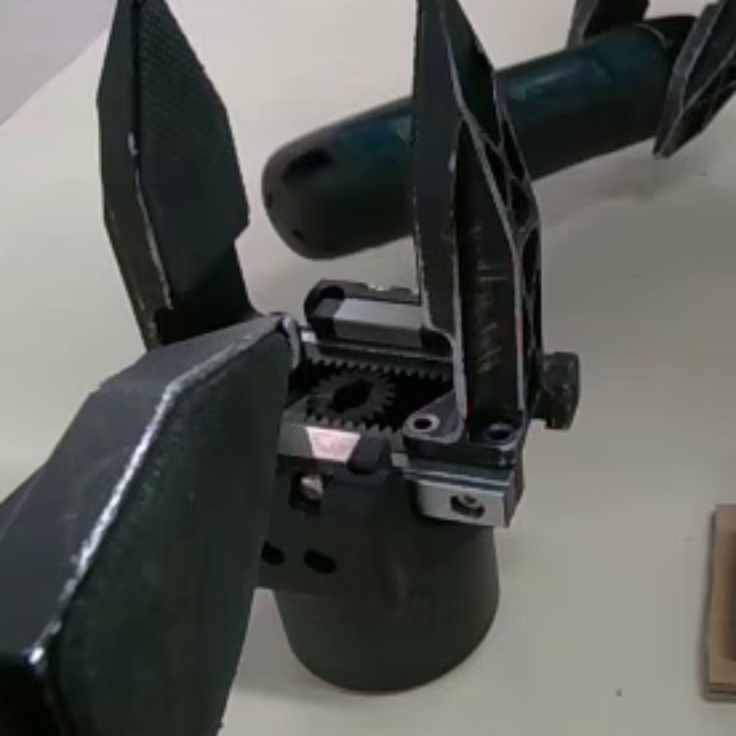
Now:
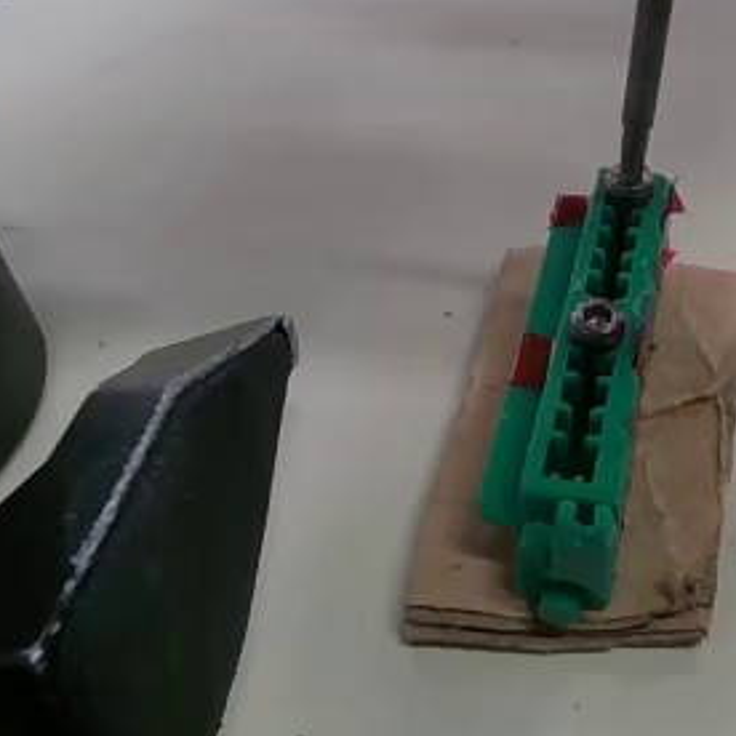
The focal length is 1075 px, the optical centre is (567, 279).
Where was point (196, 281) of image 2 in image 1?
[555, 524]
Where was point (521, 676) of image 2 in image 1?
out of view
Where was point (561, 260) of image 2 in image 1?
out of view
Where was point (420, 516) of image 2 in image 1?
[700, 643]
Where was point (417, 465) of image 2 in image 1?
[693, 619]
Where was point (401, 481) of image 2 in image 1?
[688, 627]
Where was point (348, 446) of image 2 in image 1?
[658, 610]
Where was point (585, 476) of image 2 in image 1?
out of view
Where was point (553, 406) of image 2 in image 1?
out of view
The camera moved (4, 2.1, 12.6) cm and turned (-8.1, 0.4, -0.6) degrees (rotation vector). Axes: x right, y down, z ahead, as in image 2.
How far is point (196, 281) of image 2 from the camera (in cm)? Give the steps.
In image 1: (555, 524)
Lens distortion: small
With the camera's turn undone = (555, 524) rotated by (8.1, -0.4, 0.6) degrees = (546, 368)
Parallax in x = 546 - 196 = 350 px
Pixels from centre = 546 - 567 = -21 px
Depth = (focal length * move right - pixels from centre * move ahead) / parallax = (1075 * 4 - (-21) * 12.6) / 350 = (4300 - (-264.6)) / 350 = 4564.6 / 350 = 13.0 cm
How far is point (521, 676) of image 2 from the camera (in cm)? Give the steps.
In image 1: out of view, so can't triangulate
Estimated depth ≈ 9.1 cm
